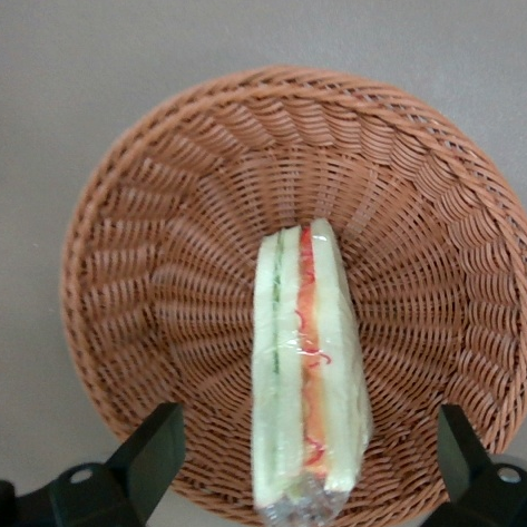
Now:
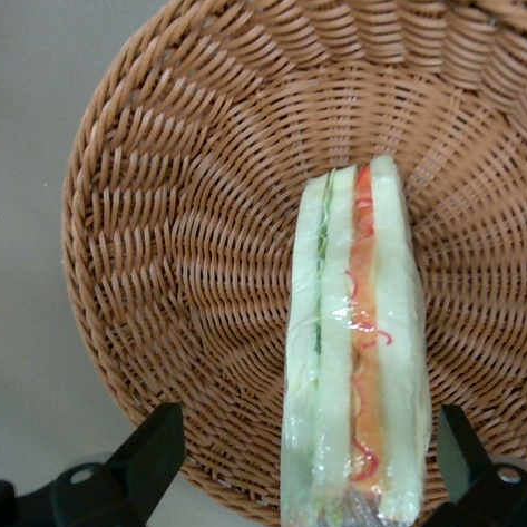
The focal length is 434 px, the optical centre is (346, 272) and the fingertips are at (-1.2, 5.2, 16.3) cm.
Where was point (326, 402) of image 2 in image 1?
[284, 409]
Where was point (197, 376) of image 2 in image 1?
[178, 401]
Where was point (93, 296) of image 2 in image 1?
[87, 340]
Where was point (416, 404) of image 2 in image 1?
[352, 407]
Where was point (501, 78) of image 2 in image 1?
[404, 159]
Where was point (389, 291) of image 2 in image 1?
[327, 324]
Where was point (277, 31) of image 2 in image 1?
[234, 128]
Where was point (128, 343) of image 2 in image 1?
[118, 377]
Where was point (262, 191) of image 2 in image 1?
[226, 246]
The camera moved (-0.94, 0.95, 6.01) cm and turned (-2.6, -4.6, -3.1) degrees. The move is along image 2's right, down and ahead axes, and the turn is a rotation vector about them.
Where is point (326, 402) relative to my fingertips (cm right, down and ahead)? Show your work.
In image 1: (284, 409)
Lens distortion: small
With the camera's turn undone = (284, 409) rotated by (2.6, 4.6, 3.1) degrees = (313, 384)
Disparity in y = 384 - 402 = -18 px
Pixels from centre = 384 - 272 = 112 px
Depth = (focal length * move down - pixels from centre * move ahead) / disparity = (434 * 0.95 - 112 * 6.01) / (-18) = (412.3 - 673.12) / (-18) = -260.82 / (-18) = 14.5 cm
Right of the camera = (x - centre x) * depth / focal length = (326 - 346) * 14.5 / 434 = -0.7 cm
Down from the camera = (y - centre y) * depth / focal length = (402 - 272) * 14.5 / 434 = 4.3 cm
Offset = (right, down, depth) - fingertips = (-0.7, 4.3, 14.5) - (-1.2, 5.2, 16.3) = (0.5, -0.9, -1.8) cm
Between the fingers? maybe
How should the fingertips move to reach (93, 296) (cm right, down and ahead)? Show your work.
In image 1: (87, 340)
Lens distortion: small
With the camera's turn undone = (87, 340) rotated by (2.6, 4.6, 3.1) degrees = (131, 305)
Disparity in x = 131 - 93 = 38 px
Pixels from centre = 131 - 346 = -215 px
Depth = (focal length * move right - pixels from centre * move ahead) / disparity = (434 * (-0.94) - (-215) * 6.01) / 38 = (-407.96 - (-1292.15)) / 38 = 884.19 / 38 = 23.3 cm
Right of the camera ~ -13.8 cm
Down from the camera ~ 1.3 cm
Offset = (right, down, depth) - fingertips = (-13.8, 1.3, 23.3) - (-1.2, 5.2, 16.3) = (-12.6, -3.9, 7.0) cm
Between the fingers? no
